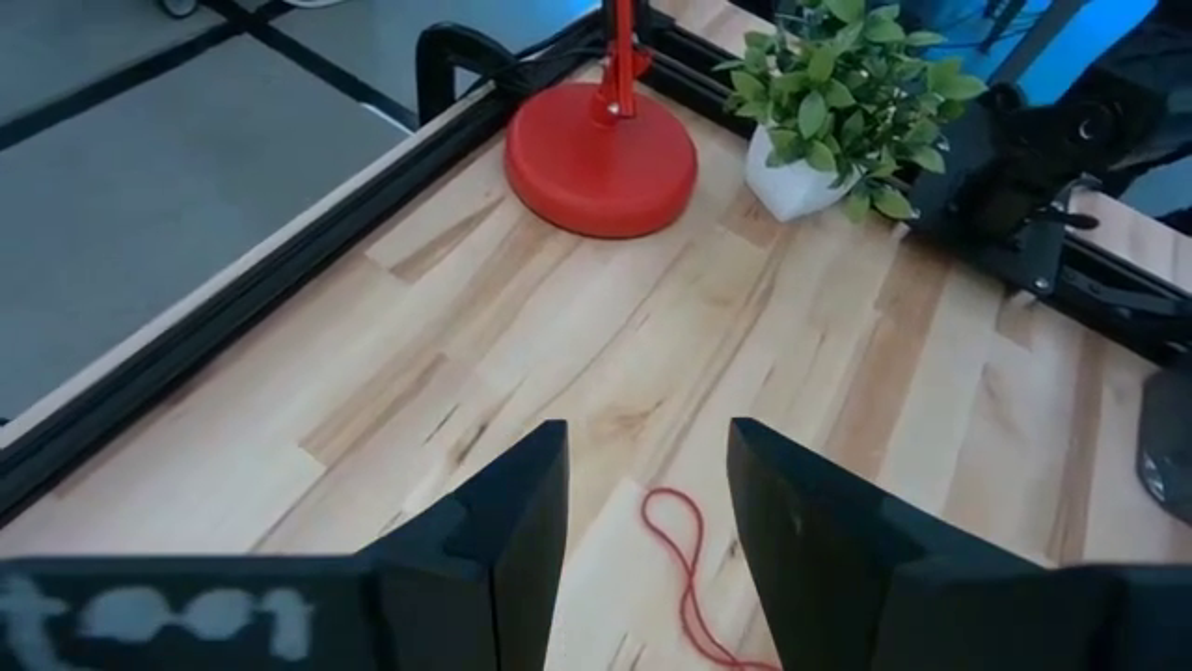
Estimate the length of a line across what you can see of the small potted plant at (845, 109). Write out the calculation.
Physical span ~ 14.5 cm
Opposite edges: (737, 111), (962, 108)
Span in pixels = sqrt((962 - 737)**2 + (111 - 108)**2) = 225 px
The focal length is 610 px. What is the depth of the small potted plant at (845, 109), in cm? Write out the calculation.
Distance from the camera = focal length * physical span / span in pixels = 610 * 14.5 / 225 = 39.3 cm
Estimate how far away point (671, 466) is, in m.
0.35
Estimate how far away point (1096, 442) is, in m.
0.42
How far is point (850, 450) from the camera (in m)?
0.38
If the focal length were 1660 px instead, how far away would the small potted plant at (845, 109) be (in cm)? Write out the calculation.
Distance from the camera = focal length * physical span / span in pixels = 1660 * 14.5 / 225 = 107.0 cm
